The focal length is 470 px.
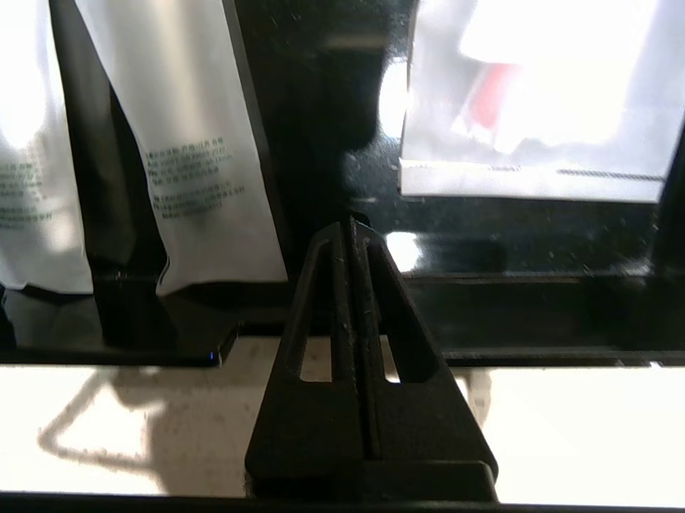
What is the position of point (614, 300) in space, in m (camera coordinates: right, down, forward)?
(0.072, 0.012, 0.129)

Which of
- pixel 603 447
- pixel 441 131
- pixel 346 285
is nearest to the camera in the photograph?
pixel 346 285

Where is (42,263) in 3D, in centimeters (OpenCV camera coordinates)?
(-8.7, 0.2, 12.8)

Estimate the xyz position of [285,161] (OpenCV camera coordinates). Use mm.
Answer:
(-17, -27, 132)

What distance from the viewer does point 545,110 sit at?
12.2 centimetres

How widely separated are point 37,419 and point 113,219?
91mm

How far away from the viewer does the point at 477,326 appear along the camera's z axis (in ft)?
0.383

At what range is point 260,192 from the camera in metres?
0.135

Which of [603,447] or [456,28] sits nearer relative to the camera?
[456,28]

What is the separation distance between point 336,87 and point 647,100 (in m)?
0.077

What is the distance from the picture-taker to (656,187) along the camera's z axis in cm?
13.0

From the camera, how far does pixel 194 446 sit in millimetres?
172

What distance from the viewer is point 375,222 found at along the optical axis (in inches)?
5.43

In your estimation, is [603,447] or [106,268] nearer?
[106,268]

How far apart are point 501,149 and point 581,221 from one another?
1.27 inches

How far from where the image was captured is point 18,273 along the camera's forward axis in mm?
130

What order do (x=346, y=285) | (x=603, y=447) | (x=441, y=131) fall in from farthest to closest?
(x=603, y=447) > (x=441, y=131) > (x=346, y=285)

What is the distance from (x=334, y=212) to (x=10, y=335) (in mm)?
93

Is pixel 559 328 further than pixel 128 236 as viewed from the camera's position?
No

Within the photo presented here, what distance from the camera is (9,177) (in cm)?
11.7

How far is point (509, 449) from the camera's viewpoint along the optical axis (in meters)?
0.174

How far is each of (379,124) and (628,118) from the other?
0.062 m

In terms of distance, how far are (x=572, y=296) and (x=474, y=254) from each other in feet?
0.092
